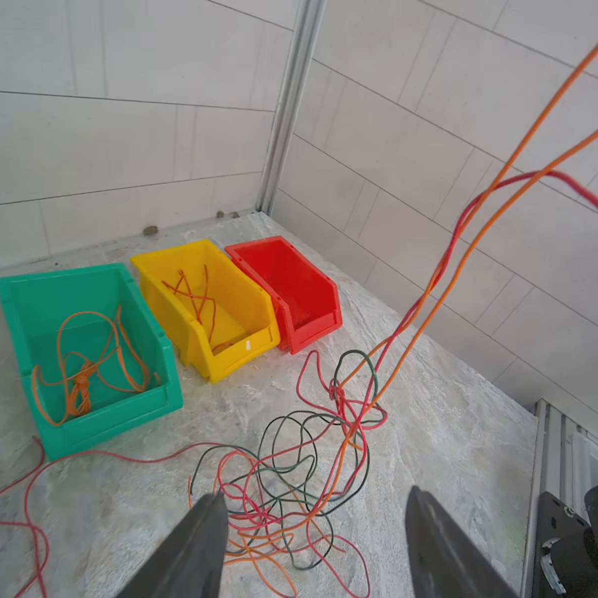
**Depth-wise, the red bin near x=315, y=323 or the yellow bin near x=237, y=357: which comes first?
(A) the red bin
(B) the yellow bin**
(B) the yellow bin

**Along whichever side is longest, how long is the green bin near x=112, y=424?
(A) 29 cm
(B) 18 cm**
(B) 18 cm

